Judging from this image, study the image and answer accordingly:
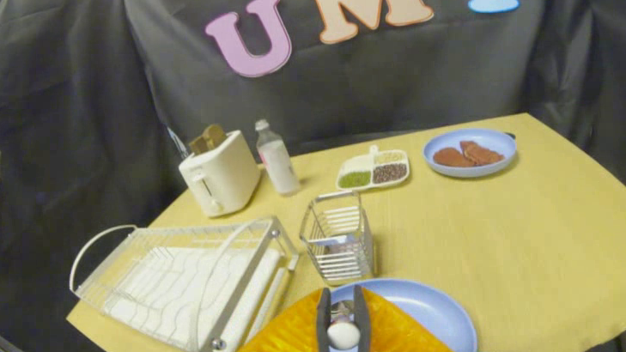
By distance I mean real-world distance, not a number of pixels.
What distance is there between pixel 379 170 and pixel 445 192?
163 mm

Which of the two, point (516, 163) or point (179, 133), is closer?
point (516, 163)

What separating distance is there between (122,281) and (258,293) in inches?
18.09

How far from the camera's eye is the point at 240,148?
2.427 feet

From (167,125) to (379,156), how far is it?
951mm

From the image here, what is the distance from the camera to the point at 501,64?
0.607 meters

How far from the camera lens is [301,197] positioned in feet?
2.074

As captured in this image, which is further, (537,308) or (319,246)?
(319,246)

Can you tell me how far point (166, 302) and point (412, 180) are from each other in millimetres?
542

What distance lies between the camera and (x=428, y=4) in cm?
61.7

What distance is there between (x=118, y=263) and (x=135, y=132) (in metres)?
0.625

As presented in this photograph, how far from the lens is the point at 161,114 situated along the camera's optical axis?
108.9 centimetres

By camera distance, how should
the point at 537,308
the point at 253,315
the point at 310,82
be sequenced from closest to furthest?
the point at 537,308 < the point at 253,315 < the point at 310,82

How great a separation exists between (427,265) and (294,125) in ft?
2.481

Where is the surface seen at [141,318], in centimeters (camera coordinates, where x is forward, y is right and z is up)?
(37.9, -32.7, -29.3)

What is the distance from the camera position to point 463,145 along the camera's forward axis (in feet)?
1.767

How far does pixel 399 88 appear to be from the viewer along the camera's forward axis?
2.578 feet

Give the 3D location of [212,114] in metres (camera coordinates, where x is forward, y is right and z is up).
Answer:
(1.037, -0.399, 0.275)

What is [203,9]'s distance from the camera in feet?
2.660

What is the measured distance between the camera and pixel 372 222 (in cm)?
46.1

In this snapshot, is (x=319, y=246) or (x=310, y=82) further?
(x=310, y=82)

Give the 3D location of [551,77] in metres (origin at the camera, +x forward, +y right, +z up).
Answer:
(0.543, 0.674, 0.339)

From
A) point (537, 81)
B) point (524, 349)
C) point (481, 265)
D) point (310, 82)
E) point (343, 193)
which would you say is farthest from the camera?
point (310, 82)
